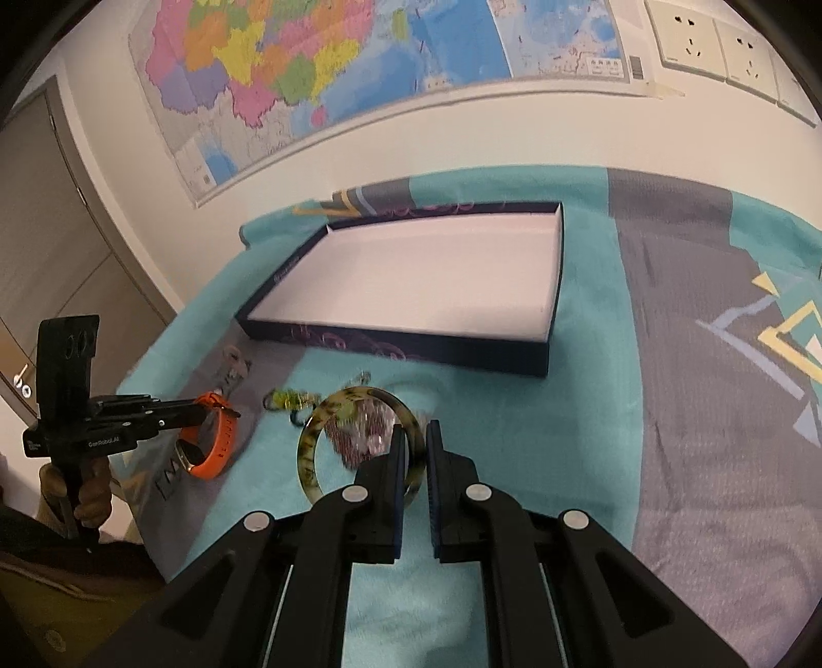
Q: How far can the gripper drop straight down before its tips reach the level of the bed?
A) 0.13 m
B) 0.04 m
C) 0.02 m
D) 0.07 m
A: B
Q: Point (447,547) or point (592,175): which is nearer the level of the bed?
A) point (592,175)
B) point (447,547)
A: A
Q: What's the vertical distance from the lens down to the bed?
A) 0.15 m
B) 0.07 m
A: A
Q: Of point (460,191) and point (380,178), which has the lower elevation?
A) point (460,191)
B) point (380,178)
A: A
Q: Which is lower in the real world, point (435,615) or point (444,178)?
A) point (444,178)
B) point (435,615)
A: B
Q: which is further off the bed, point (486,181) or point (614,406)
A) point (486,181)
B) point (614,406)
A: A
